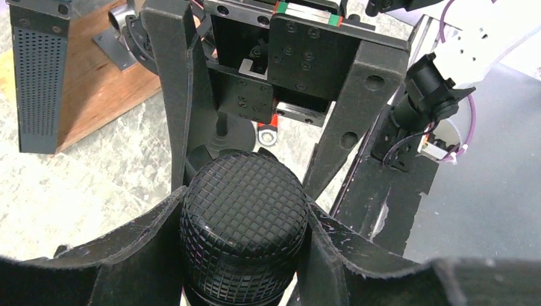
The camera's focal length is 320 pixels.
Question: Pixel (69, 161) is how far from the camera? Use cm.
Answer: I'd estimate 48.5 centimetres.

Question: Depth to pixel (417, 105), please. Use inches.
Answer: It's about 19.6 inches away.

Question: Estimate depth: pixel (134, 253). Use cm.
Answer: The depth is 7.5 centimetres.

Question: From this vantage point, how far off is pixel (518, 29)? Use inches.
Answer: It's about 14.6 inches away.

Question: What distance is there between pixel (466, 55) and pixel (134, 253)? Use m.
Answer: The distance is about 0.470 metres.

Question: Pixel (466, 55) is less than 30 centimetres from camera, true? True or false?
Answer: false

